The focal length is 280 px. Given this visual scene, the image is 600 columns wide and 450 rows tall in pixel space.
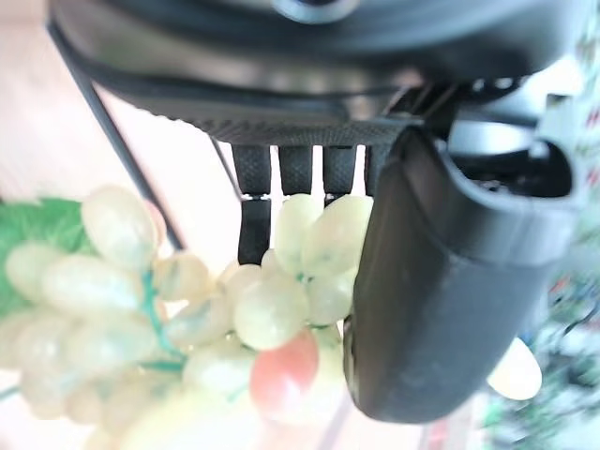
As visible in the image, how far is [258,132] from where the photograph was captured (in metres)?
0.07

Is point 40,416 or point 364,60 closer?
point 364,60

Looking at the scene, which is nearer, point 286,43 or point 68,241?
point 286,43

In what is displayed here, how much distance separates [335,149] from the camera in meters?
0.12

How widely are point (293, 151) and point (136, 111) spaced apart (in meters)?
0.13

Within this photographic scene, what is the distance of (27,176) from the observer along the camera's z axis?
14.3 centimetres

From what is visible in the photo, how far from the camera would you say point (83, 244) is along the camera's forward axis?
10.6 cm

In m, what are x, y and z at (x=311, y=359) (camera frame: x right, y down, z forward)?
(-0.001, 0.045, 0.101)

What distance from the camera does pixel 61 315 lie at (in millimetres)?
95

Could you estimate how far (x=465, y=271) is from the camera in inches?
2.16

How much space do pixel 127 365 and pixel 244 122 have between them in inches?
3.46

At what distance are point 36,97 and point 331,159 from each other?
15.5 centimetres

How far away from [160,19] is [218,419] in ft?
0.36

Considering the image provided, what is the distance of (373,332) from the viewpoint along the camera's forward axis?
0.08 metres

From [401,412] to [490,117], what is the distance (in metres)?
0.08

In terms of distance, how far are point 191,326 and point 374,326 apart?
6.3 cm

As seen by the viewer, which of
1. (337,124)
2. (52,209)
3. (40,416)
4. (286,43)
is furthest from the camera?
(52,209)

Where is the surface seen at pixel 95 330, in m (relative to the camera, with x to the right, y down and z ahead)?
(-0.072, 0.032, 0.094)

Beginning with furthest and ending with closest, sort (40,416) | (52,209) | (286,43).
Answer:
(52,209) → (40,416) → (286,43)

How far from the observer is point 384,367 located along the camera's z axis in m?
0.08

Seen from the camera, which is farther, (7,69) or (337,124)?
(7,69)

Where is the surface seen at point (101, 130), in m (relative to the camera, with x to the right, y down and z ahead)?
(-0.127, -0.061, 0.171)

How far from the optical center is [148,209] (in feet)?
0.33
